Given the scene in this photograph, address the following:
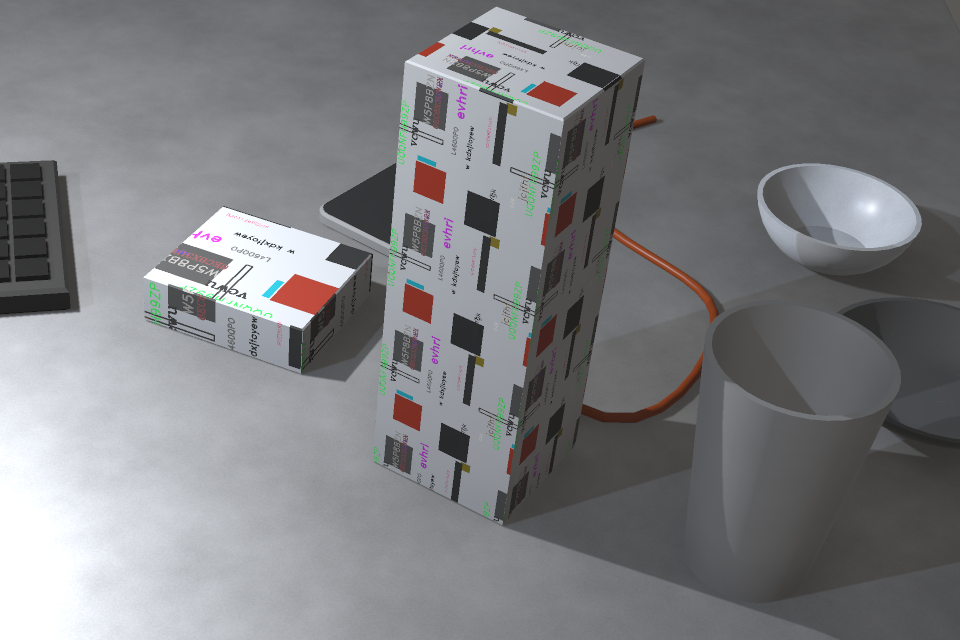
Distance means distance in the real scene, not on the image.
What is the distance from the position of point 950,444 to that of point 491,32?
302mm

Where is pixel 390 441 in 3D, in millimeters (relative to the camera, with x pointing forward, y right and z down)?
(691, -41, 55)

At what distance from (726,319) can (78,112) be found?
18.94 inches

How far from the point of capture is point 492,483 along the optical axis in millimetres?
668

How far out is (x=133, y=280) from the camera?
80.0cm

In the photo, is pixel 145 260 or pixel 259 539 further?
pixel 145 260

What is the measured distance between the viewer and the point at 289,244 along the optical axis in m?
0.793

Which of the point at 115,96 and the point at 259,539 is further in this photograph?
the point at 115,96

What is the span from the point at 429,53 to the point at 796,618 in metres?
0.284

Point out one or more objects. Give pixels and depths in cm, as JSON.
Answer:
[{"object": "bowl", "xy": [836, 217], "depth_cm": 91.1}]

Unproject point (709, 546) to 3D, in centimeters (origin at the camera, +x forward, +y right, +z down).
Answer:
(64.8, 9.8, 9.6)

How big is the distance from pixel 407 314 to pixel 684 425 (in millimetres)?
175

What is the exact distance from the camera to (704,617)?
0.646 metres

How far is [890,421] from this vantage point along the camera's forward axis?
2.393 feet

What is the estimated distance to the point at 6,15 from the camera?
3.389 ft

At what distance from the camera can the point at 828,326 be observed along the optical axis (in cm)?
64.2

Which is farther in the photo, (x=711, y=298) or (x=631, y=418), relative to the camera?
(x=711, y=298)

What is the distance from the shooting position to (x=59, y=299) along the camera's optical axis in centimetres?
76.7
